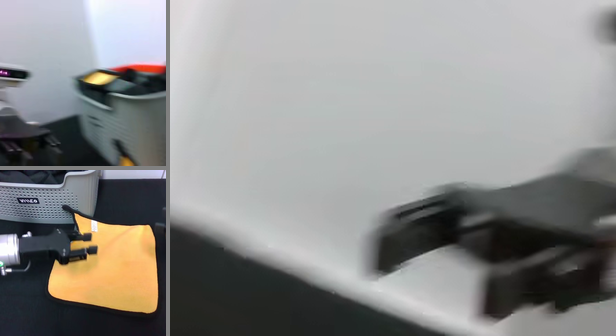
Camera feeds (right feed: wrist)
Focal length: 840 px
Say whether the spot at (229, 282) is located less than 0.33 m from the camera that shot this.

no

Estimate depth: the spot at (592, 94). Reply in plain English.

Estimated at 0.802 m.

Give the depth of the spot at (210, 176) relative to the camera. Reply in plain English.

About 0.866 m.

